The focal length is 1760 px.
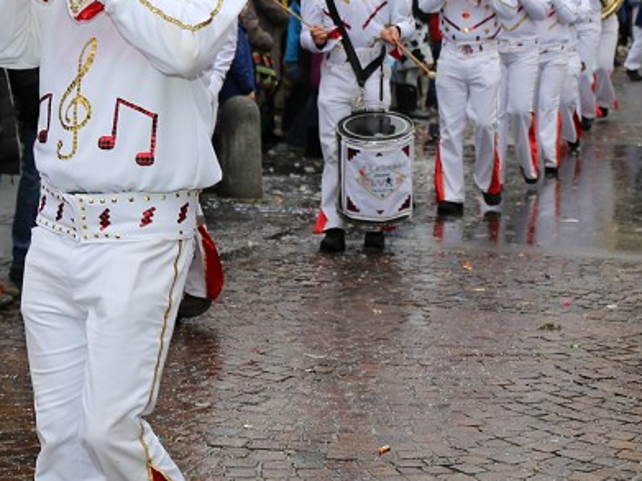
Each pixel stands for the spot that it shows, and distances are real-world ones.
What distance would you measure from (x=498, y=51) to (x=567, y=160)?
3652 mm

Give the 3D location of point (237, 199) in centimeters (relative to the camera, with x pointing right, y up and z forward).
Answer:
(-65, 32, 1357)

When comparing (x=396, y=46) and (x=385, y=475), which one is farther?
(x=396, y=46)

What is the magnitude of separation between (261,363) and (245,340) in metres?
0.50

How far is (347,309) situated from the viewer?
9364 millimetres

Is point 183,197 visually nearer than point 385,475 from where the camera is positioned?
Yes

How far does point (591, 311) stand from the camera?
941 cm

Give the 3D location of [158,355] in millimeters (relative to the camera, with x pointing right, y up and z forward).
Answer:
(-416, -294, 4484)

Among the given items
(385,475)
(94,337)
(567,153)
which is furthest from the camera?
(567,153)

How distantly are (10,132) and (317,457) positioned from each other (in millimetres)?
3661

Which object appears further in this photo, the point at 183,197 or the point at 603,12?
the point at 603,12

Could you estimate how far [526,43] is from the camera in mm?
13956

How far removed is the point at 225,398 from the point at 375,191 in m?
3.73

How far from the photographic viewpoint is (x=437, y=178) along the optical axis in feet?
41.9

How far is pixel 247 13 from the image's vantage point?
14.5 metres

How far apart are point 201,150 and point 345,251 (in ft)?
21.7

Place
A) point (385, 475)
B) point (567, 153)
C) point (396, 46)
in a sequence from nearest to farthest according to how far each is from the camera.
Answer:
1. point (385, 475)
2. point (396, 46)
3. point (567, 153)

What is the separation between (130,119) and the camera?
443 cm

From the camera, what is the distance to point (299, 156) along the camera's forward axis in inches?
651

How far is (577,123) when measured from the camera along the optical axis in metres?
17.9

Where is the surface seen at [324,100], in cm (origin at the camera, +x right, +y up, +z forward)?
(2, 90, 1146)

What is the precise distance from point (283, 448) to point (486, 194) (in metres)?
6.44

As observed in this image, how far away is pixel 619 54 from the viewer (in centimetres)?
3243
